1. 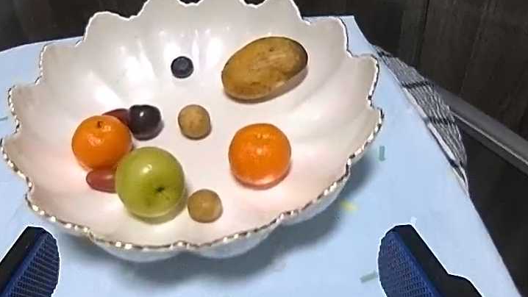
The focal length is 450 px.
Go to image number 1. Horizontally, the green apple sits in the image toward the left.
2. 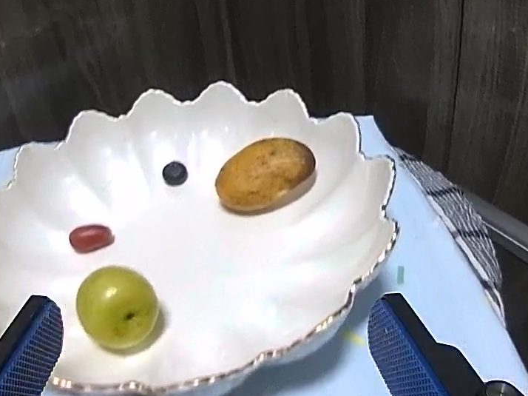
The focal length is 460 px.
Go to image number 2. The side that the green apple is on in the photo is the left.
